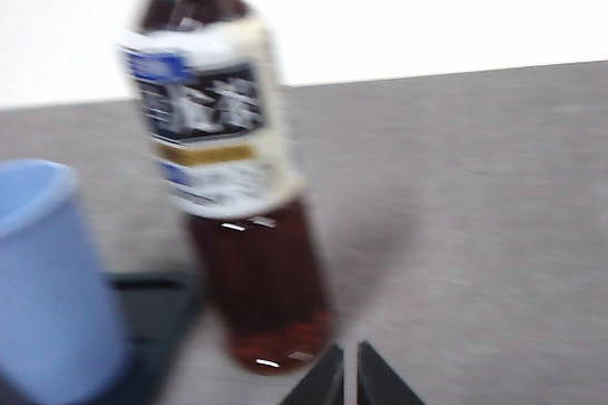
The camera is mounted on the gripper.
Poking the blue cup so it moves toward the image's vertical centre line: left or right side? left
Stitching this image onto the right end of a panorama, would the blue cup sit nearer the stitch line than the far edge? yes
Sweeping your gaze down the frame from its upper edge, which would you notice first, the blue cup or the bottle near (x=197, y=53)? the bottle
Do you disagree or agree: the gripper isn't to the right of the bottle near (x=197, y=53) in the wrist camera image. disagree
